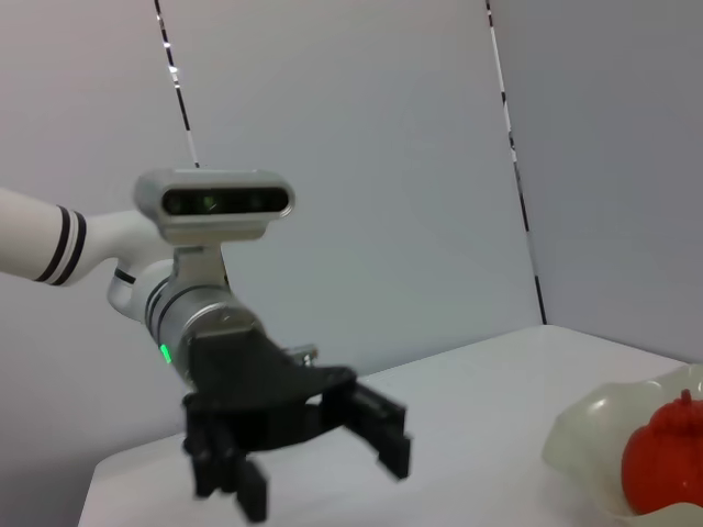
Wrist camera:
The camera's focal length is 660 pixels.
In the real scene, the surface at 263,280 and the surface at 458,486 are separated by 398 mm, point to point.
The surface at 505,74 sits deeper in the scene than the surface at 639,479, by 441 mm.
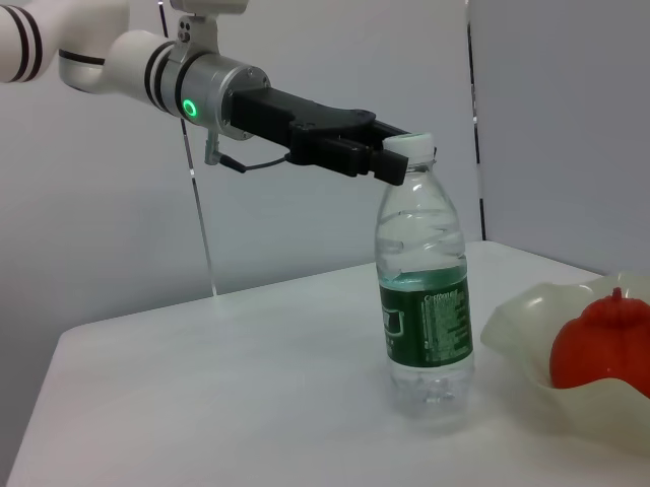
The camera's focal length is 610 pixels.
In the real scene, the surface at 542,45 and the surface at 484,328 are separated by 426 mm, point to point.
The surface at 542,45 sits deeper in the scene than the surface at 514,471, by 349 mm.
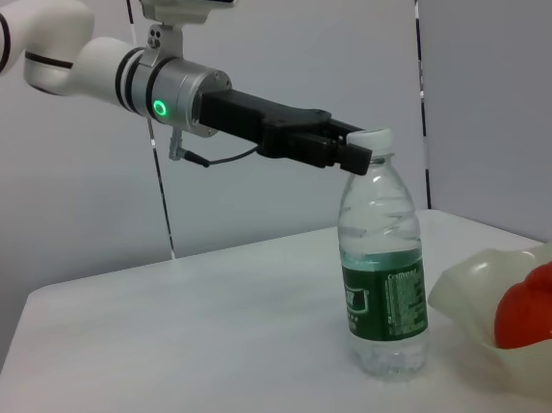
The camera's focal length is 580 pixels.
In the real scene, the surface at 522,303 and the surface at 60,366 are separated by 394 mm, point to point.
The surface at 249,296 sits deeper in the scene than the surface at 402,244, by 223 mm.
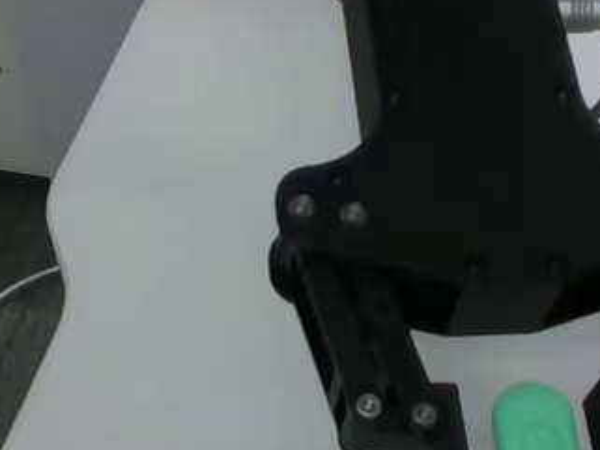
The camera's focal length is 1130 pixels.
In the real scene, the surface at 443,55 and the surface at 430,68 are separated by 4 mm, point to point.
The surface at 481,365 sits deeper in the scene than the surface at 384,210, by 139 mm.
